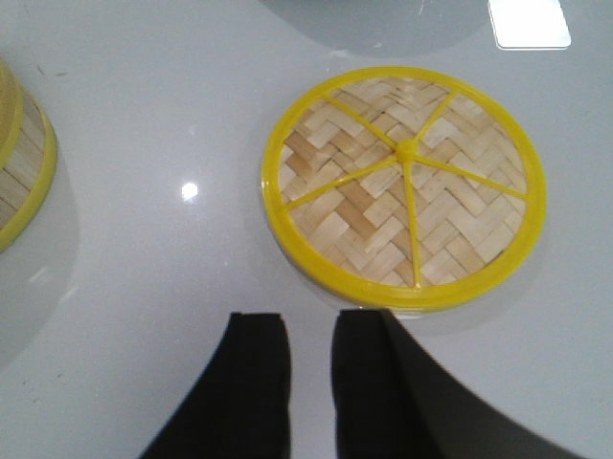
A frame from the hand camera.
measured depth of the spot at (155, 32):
47.1 cm
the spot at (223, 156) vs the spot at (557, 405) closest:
the spot at (557, 405)
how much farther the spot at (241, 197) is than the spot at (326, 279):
5.4 cm
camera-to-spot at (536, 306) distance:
34.2 cm
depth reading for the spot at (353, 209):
34.4 cm
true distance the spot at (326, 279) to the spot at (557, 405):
17.2 cm
